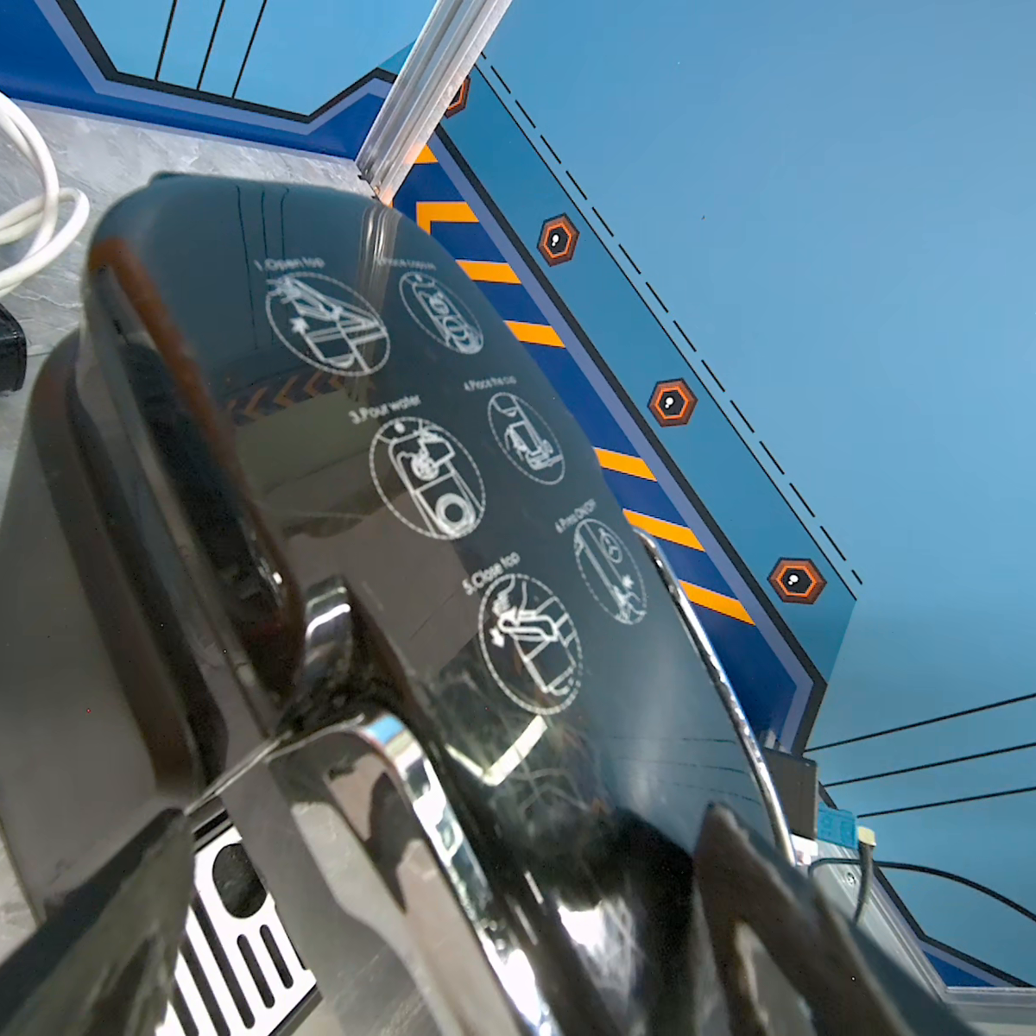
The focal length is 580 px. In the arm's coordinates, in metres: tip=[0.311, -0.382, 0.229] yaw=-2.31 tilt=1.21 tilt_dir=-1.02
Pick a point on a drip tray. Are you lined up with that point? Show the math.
Drip tray: pixel (243, 976)
Going straight down, the gripper lands at: (447, 837)
Gap right in the image ≈ 0.044 m (measured parallel to the ground, though from here the point appears left of the landing spot)
Gap up in the image ≈ -0.017 m
Image right, in the arm's axes = (cos(yaw), sin(yaw)) = (cos(-2.31), sin(-2.31)) = (-0.674, -0.739)
Image up, in the arm's axes = (-sin(yaw), cos(yaw)) = (0.739, -0.674)
Move = gap right · image right + gap up · image up = 0.044 · (-0.674, -0.739) + (-0.017) · (0.739, -0.674) = (-0.042, -0.021) m
Goal = tip + move = (0.311, -0.382) + (-0.042, -0.021) = (0.269, -0.403) m
Distance to move = √((-0.042)² + (-0.021)²) = 0.047 m
Lined up (within 0.02 m)? 0.047 ≥ 0.02, so no
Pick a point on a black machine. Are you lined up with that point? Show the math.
Black machine: pixel (324, 566)
Going straight down, the gripper lands at: (447, 837)
Gap right in the image ≈ -0.035 m
Gap up in the image ≈ 0.028 m
Image right, in the arm's axes = (cos(yaw), sin(yaw)) = (cos(-2.31), sin(-2.31)) = (-0.674, -0.739)
Image up, in the arm's axes = (-sin(yaw), cos(yaw)) = (0.739, -0.674)
Move = gap right · image right + gap up · image up = -0.035 · (-0.674, -0.739) + 0.028 · (0.739, -0.674) = (0.044, 0.007) m
Goal = tip + move = (0.311, -0.382) + (0.044, 0.007) = (0.355, -0.375) m
Distance to move = √(0.044² + 0.007²) = 0.045 m
Lined up (within 0.02 m)? 0.045 ≥ 0.02, so no
